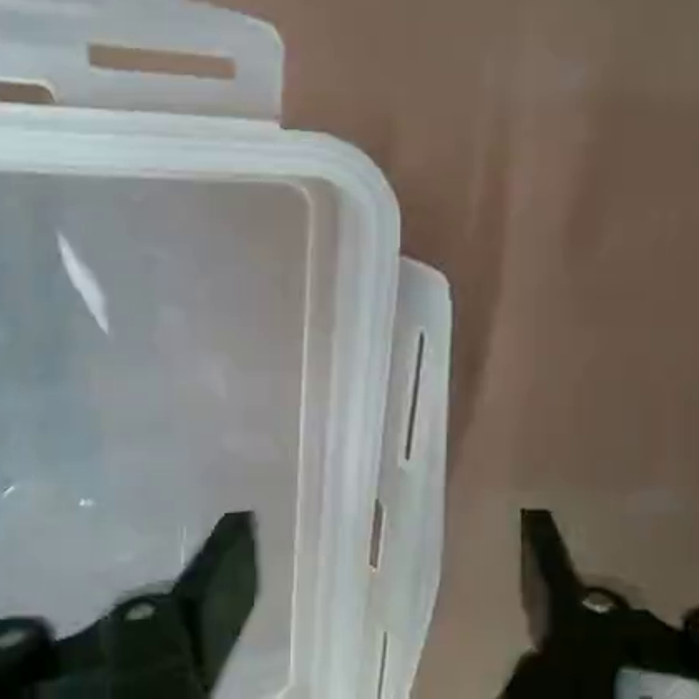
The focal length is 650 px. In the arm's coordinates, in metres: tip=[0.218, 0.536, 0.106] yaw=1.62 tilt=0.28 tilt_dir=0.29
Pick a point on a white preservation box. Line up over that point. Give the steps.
White preservation box: pixel (166, 326)
Going straight down, the gripper lands at: (390, 421)
Offset right in the image ≈ -0.080 m
Offset up in the image ≈ 0.015 m
Image right, in the arm's axes = (cos(yaw), sin(yaw)) = (cos(1.62), sin(1.62)) = (-0.049, 0.999)
Image up, in the arm's axes = (-sin(yaw), cos(yaw)) = (-0.999, -0.049)
Move = offset right · image right + offset up · image up = -0.080 · (-0.049, 0.999) + 0.015 · (-0.999, -0.049) = (-0.011, -0.081) m
Target = tip + move = (0.218, 0.536) + (-0.011, -0.081) = (0.207, 0.455) m
Distance to move = √((-0.011)² + (-0.081)²) = 0.082 m
Lined up already (within 0.02 m)? 0.082 ≥ 0.02, so no
